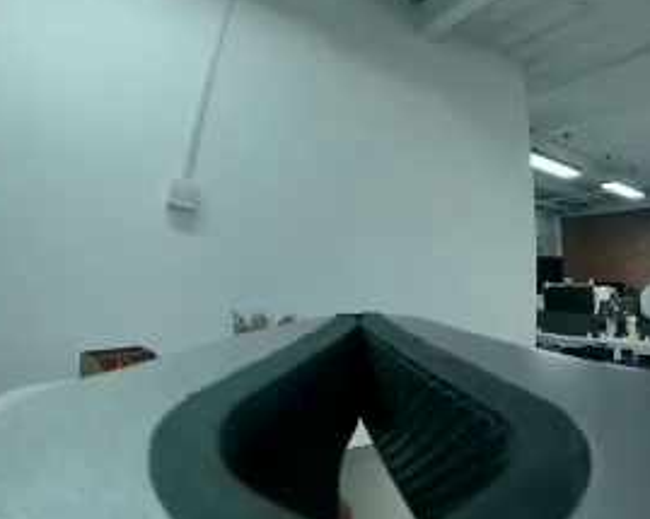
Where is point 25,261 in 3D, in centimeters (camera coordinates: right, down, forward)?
(-91.4, 6.7, 99.6)

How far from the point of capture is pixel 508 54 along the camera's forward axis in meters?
2.14

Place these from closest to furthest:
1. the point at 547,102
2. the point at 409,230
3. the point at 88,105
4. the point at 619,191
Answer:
1. the point at 88,105
2. the point at 409,230
3. the point at 547,102
4. the point at 619,191

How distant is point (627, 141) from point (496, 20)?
2817 mm

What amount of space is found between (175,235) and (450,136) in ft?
4.71

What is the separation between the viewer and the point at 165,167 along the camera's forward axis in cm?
117.4

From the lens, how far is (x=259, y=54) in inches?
51.38

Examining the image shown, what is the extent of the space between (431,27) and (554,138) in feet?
8.88

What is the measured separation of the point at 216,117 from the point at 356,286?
85.9 centimetres

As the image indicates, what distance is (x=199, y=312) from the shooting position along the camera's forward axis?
1.25 m

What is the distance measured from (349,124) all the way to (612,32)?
6.561ft

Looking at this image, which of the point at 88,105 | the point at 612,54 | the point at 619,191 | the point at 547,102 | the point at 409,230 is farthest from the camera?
the point at 619,191

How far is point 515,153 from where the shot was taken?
2.08m

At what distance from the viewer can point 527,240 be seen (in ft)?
6.86

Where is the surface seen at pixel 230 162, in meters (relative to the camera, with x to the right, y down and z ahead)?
(-0.347, -0.337, 1.276)

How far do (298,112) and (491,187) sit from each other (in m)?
1.22

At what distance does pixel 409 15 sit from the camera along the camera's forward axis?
5.545ft

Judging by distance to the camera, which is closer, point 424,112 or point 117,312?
point 117,312

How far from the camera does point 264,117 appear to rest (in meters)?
1.33

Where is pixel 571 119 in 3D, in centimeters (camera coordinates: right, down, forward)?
(239.0, -121.2, 286.7)

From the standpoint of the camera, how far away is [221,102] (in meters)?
1.25

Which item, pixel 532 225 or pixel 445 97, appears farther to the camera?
pixel 532 225
